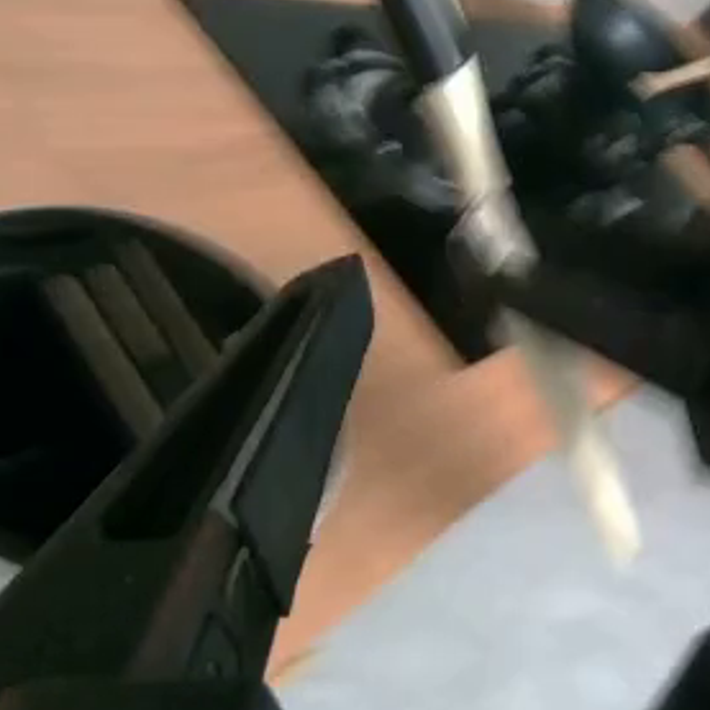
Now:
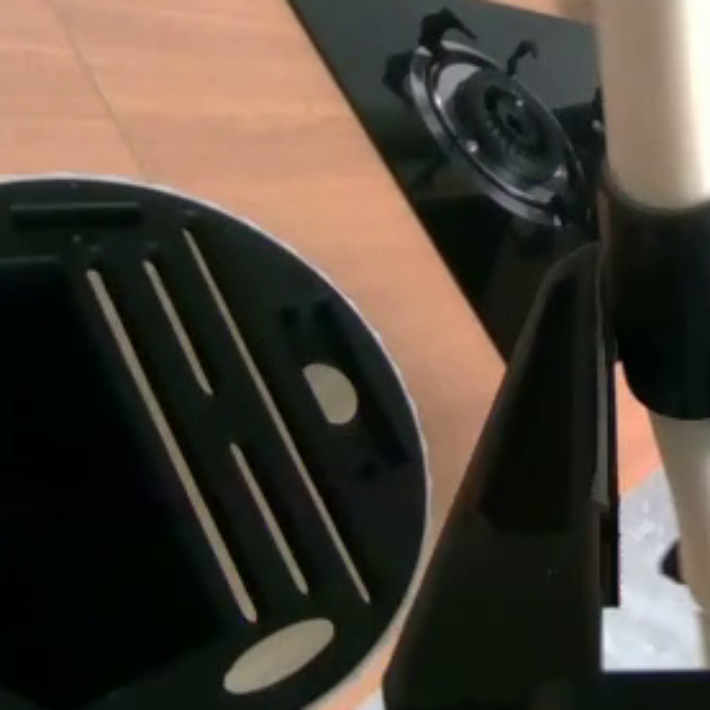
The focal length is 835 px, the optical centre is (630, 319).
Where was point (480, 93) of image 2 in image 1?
[395, 95]
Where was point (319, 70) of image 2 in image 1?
[241, 92]
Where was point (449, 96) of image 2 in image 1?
[366, 102]
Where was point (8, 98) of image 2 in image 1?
out of view
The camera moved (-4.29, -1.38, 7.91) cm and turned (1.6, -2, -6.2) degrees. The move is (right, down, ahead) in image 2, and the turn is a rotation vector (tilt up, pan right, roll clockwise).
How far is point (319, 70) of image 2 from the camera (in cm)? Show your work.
Match in image 1: (241, 92)
Lens distortion: small
With the camera's turn undone = (241, 92) rotated by (-1.6, 2, 6.2) degrees = (303, 82)
Parallax in x = 303 - 319 = -16 px
Pixels from centre = 303 - 630 = -327 px
Depth = (focal length · move right - pixels from centre · move ahead) / parallax = (835 · (-4.29) - (-327) · 7.91) / (-16) = (-3582.15 - (-2586.57)) / (-16) = -995.58 / (-16) = 62.2 cm
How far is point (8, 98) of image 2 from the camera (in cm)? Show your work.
Match in image 1: out of view, so can't triangulate
Estimated depth ≈ 41.1 cm
